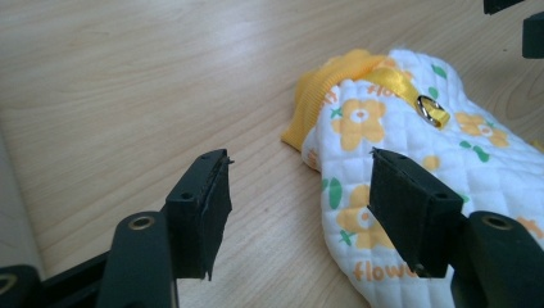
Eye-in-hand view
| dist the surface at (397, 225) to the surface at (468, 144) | 7.9 centimetres. |
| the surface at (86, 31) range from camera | 24.7 centimetres. |
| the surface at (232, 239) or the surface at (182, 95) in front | The surface at (232, 239). |
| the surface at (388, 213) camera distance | 8.7 centimetres. |
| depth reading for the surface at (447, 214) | 6.7 centimetres. |
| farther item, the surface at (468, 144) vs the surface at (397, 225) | The surface at (468, 144). |
